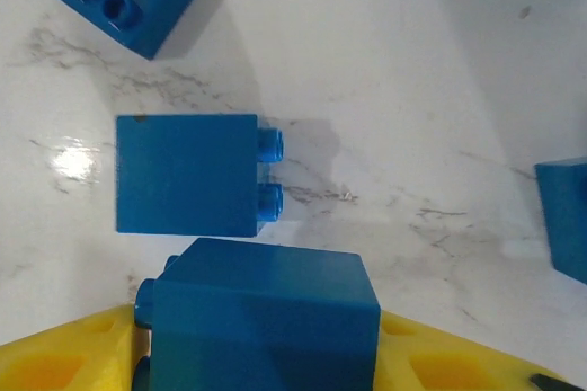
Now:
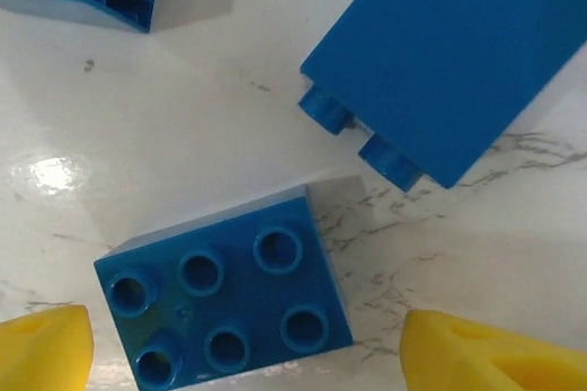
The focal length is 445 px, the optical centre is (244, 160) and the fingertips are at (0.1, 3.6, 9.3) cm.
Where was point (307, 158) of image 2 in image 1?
out of view
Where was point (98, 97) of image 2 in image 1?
[528, 40]
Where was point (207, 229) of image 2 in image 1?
out of view
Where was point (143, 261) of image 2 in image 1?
out of view
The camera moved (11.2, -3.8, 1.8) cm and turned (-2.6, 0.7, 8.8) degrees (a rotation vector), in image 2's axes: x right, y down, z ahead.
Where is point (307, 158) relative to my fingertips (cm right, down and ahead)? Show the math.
In image 1: out of view, so can't triangulate
Depth ≈ 10.4 cm
Right of the camera = (x − centre x) × depth ÷ focal length = (307 − 244) × 10.4 ÷ 445 = 1.5 cm
Down from the camera = (y − centre y) × depth ÷ focal length = (158 − 160) × 10.4 ÷ 445 = 0.0 cm
Offset = (right, down, depth) − fingertips = (1.5, 0.0, 10.4) − (0.1, 3.6, 9.3) = (1.4, -3.6, 1.1) cm
If I closed now, would that point be between the fingertips? no
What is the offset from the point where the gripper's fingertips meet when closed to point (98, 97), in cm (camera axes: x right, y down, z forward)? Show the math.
In image 1: (528, 40)
Lens distortion: small
With the camera's turn undone = (528, 40) rotated by (2.6, -0.7, -8.8) degrees = (501, -23)
Parallax in x = 501 − 98 = 403 px
Pixels from centre = 501 − 244 = 257 px
Depth = (focal length × move right − pixels from centre × move ahead) ÷ parallax = (445 × 11.2 − 257 × 1.8) ÷ 403 = (4984 − 462.6) ÷ 403 = 4521.4 ÷ 403 = 11.2 cm
Right of the camera = (x − centre x) × depth ÷ focal length = (98 − 244) × 11.2 ÷ 445 = -3.7 cm
Down from the camera = (y − centre y) × depth ÷ focal length = (97 − 160) × 11.2 ÷ 445 = -1.6 cm
Offset = (right, down, depth) − fingertips = (-3.7, -1.6, 11.2) − (0.1, 3.6, 9.3) = (-3.8, -5.2, 1.9) cm
If I closed now, would that point be between the fingertips? no
